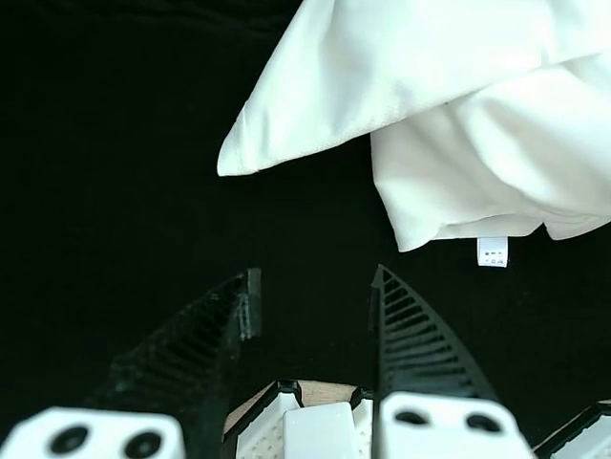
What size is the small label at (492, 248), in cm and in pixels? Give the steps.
True span ≈ 1.7 cm
Opposite edges: (492, 237), (492, 266)
Span in the image = 266 - 237 = 29 px
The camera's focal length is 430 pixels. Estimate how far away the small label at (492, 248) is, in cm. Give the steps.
Distance from the camera = focal length × true span / span in the image = 430 × 1.7 / 29 = 25.2 cm
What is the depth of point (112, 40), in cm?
20.6
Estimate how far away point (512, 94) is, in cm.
17.2
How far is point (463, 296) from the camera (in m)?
0.262
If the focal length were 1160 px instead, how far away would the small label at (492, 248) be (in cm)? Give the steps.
Distance from the camera = focal length × true span / span in the image = 1160 × 1.7 / 29 = 68.0 cm
